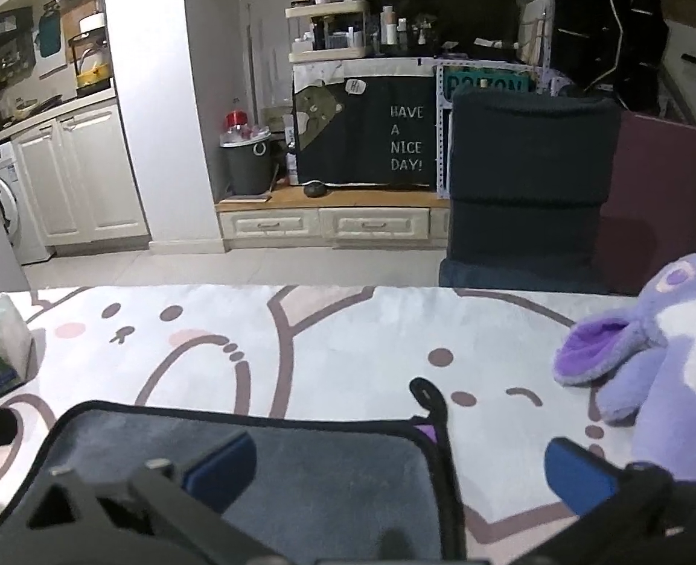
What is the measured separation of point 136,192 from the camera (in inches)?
84.30

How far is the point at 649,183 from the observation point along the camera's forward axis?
136.4 centimetres

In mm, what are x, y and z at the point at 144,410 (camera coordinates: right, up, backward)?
(-157, -92, -307)

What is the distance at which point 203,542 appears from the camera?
0.061 m

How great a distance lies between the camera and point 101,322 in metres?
0.431

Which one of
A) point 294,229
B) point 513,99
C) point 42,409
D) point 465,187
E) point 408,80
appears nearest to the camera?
point 42,409

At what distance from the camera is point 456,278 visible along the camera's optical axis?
3.366ft

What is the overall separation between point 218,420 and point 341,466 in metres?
0.098

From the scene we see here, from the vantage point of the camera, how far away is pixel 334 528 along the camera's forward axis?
0.217 metres

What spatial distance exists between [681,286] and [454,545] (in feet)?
0.804

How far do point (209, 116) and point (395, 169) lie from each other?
0.901 meters

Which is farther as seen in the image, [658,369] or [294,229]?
[294,229]

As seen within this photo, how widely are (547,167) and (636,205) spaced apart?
0.799 meters

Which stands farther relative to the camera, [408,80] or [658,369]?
[408,80]

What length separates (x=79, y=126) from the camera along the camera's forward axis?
195.3 centimetres

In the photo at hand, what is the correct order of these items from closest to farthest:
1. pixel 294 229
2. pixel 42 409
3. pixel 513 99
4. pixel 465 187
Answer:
pixel 42 409 → pixel 513 99 → pixel 465 187 → pixel 294 229

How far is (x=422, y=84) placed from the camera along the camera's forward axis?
1704mm

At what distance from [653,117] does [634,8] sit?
0.452 m

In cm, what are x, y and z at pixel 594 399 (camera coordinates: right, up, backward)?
(17.8, -8.2, -28.3)

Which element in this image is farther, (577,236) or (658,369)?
(577,236)

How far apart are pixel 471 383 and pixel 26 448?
372 mm

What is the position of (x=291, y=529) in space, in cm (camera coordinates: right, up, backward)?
(-3.4, -13.3, -21.9)

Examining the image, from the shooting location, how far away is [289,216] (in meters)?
2.056
